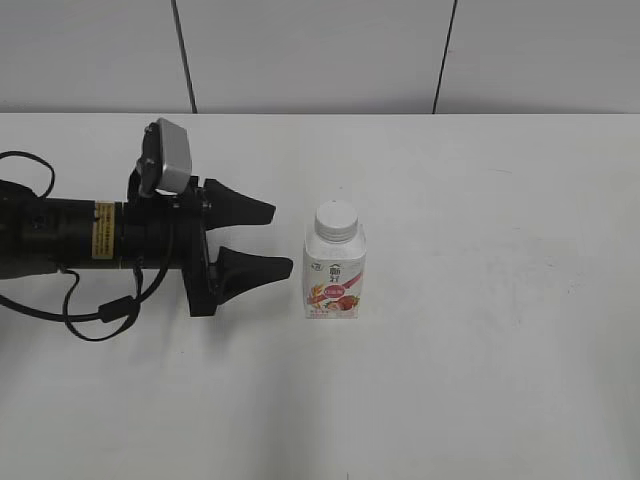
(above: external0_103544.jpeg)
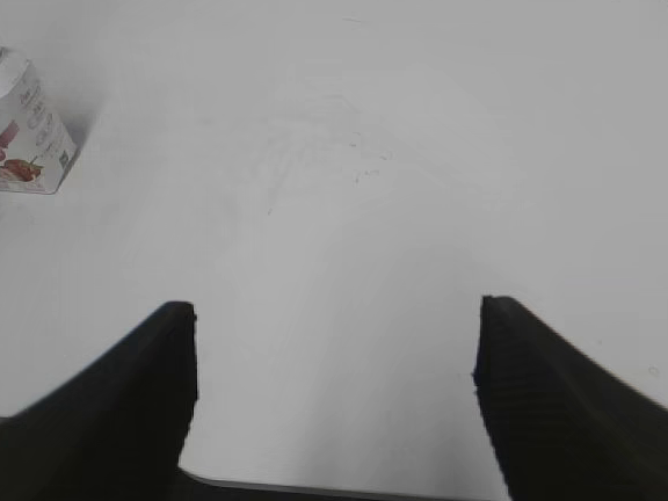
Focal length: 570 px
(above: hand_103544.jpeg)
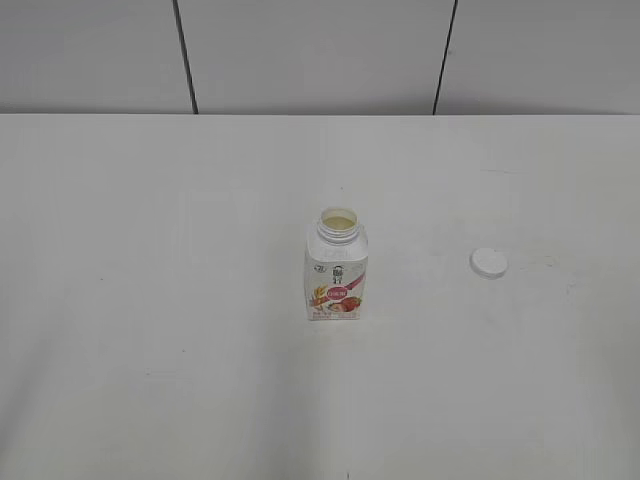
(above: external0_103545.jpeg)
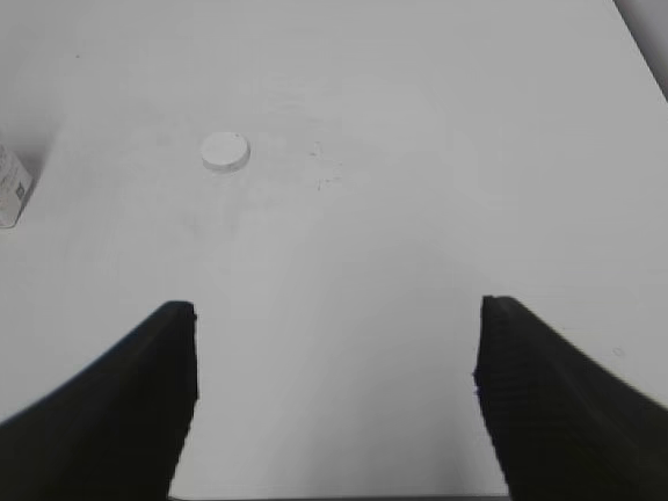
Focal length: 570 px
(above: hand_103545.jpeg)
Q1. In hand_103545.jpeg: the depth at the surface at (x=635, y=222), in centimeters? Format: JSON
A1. {"estimate_cm": 42}

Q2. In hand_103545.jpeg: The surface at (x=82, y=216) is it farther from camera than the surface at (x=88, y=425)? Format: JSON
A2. {"estimate": true}

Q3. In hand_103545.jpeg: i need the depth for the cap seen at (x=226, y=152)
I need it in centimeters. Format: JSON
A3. {"estimate_cm": 47}

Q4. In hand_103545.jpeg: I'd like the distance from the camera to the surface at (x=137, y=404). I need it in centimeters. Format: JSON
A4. {"estimate_cm": 9}

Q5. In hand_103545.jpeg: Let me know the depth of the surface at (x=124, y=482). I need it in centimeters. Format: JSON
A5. {"estimate_cm": 9}

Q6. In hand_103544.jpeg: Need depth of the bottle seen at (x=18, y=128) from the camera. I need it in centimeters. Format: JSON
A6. {"estimate_cm": 39}

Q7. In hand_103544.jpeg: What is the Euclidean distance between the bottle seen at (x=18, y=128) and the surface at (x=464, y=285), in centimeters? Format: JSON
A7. {"estimate_cm": 33}

